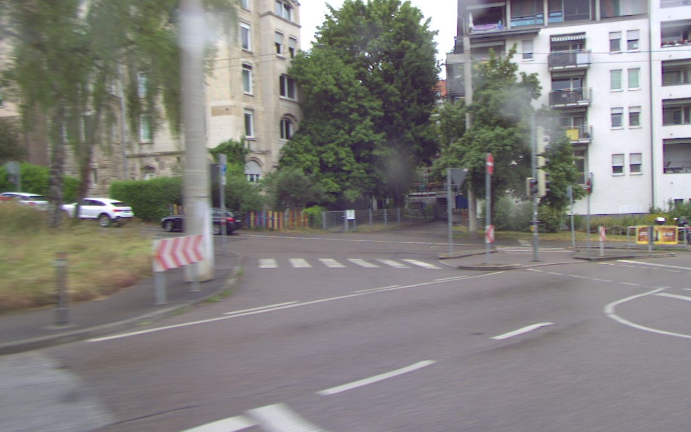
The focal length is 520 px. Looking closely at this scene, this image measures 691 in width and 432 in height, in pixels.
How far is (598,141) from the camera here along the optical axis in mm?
39279

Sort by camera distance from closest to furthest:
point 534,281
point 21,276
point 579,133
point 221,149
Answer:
point 21,276
point 534,281
point 221,149
point 579,133

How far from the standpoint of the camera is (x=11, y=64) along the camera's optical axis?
12899mm

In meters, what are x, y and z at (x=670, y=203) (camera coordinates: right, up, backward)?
(23.78, 0.90, -37.11)

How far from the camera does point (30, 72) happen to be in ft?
44.2

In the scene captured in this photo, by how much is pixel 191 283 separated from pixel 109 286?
1403 millimetres

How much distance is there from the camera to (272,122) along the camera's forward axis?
4087 centimetres

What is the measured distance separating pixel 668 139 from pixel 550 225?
11.1m

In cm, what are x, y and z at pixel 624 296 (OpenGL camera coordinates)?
(498, -138, -906)

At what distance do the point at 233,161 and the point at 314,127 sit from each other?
28.7ft

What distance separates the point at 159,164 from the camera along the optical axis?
3945 cm

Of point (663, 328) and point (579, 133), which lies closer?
point (663, 328)

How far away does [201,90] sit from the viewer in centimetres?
1142

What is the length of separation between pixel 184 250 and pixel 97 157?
1285 inches

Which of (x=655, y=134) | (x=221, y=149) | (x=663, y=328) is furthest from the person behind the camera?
(x=655, y=134)

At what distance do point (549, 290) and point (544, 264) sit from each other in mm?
5425

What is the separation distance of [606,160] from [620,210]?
12.6 ft

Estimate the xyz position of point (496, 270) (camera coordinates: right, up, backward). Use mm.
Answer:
(3877, -1329, -13165)

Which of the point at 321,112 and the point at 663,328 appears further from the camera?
the point at 321,112

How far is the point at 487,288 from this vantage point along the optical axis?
31.7ft

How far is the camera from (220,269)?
11.5 meters

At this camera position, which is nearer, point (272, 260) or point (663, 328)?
point (663, 328)

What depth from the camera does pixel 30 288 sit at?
27.6 feet
